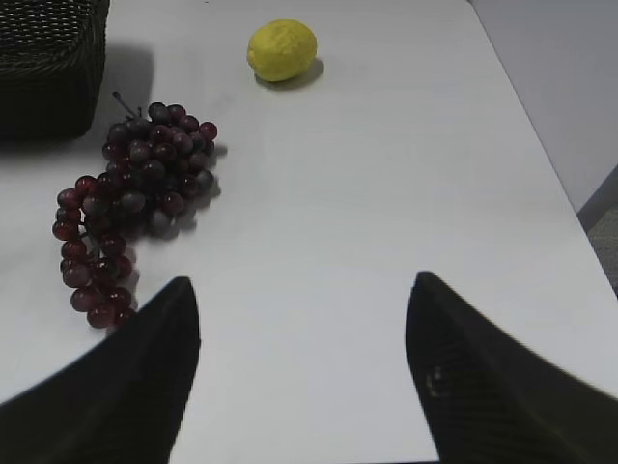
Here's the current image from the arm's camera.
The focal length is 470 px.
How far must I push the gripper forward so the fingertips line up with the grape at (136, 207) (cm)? 23.4
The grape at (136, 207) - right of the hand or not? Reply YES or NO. NO.
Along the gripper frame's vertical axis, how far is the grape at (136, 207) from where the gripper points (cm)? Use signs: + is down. 7.1
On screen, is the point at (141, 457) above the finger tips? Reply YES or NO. NO.
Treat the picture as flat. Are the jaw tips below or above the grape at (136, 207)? Below.
